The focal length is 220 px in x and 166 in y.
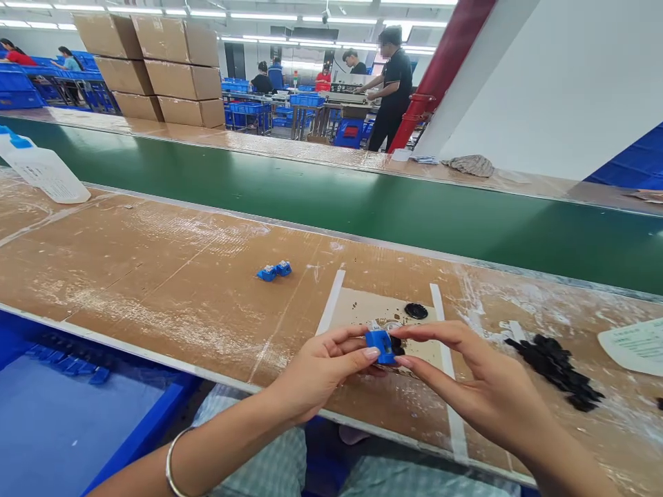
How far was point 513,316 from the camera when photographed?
0.443 meters

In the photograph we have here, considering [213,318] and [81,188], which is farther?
[81,188]

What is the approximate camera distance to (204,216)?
0.515m

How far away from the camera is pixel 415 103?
5.382ft

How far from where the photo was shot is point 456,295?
45.5 centimetres

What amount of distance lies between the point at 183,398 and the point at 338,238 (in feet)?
1.731

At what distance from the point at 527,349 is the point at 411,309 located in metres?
0.174

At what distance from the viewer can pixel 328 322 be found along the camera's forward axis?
34.5 centimetres

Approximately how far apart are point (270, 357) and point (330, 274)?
210 mm

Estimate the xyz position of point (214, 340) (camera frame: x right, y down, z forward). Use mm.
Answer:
(-166, 173, 286)

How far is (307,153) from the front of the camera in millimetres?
1089

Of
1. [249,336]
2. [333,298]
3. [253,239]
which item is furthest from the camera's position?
[253,239]

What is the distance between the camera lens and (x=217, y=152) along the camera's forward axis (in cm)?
183.5

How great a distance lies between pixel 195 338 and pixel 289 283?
18.3 cm

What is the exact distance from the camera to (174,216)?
49.4cm

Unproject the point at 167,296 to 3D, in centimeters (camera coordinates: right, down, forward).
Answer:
(-26.9, 10.5, 32.1)

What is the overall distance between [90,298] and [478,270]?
2.424 feet

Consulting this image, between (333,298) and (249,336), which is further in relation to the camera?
(333,298)

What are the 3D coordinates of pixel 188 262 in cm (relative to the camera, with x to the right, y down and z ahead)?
(-27.8, 3.5, 38.7)

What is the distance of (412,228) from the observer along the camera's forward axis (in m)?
1.748

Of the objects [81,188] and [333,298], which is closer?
[333,298]

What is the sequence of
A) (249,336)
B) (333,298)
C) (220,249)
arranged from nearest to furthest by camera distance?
(249,336) < (333,298) < (220,249)

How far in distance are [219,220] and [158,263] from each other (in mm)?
199
